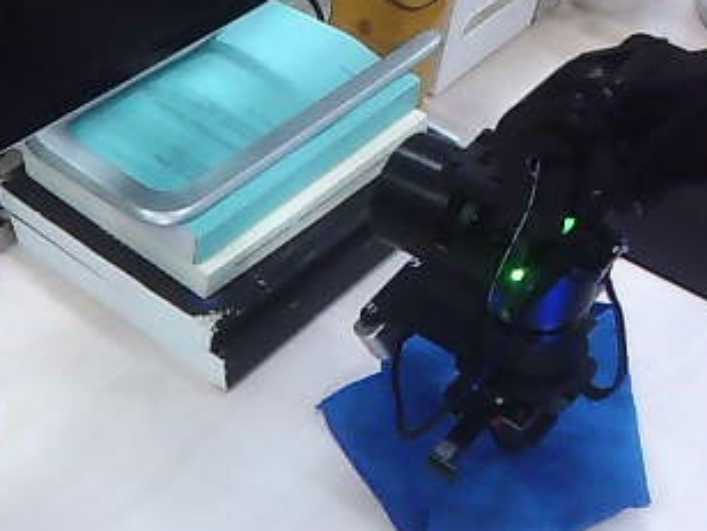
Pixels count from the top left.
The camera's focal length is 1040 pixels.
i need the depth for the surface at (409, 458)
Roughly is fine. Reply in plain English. The distance from the camera to the surface at (409, 458) is 65 centimeters.
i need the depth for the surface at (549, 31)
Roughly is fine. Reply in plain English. The distance from the camera to the surface at (549, 31) is 107 centimeters.
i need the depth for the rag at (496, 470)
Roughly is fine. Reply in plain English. The distance from the camera to the rag at (496, 470) is 65 centimeters.
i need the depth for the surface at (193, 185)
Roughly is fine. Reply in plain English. The distance from the camera to the surface at (193, 185) is 67 centimeters.
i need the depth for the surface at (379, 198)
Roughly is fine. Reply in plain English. The distance from the camera to the surface at (379, 198) is 56 centimeters.
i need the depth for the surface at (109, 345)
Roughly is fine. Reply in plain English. The distance from the camera to the surface at (109, 345) is 70 centimeters.
